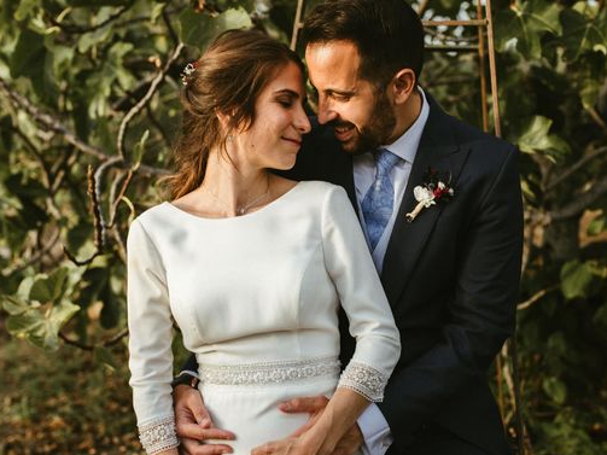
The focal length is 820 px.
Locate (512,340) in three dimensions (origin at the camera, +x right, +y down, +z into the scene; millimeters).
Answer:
(577, 314, 2240)

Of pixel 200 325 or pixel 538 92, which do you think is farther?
pixel 538 92

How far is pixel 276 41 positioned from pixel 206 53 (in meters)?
0.17

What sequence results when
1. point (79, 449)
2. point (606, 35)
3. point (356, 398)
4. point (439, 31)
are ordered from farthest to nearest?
point (79, 449) → point (439, 31) → point (606, 35) → point (356, 398)

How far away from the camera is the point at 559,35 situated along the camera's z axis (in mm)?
2484

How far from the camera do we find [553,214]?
3183mm

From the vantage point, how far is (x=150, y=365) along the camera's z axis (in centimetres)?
187

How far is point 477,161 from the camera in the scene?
2.00 m

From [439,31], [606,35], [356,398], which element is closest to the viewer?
[356,398]

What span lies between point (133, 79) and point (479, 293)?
1810 mm

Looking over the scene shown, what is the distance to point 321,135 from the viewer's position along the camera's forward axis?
219cm

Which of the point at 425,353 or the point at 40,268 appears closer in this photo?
the point at 425,353

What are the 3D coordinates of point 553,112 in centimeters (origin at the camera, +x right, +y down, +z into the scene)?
(98, -45, 320)

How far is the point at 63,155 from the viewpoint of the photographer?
12.7 ft

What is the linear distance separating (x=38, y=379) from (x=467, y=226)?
11.7 ft

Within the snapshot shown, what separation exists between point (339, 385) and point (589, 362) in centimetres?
265

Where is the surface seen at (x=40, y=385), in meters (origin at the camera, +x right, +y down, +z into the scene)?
(-1.55, 0.93, 4.81)

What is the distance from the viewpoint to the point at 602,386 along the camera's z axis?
413 centimetres

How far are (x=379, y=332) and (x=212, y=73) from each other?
70 cm

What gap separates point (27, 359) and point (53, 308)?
2866 millimetres

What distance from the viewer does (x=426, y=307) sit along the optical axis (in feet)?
6.70

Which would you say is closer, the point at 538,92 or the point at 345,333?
the point at 345,333

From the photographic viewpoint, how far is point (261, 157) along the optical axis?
1.89 metres
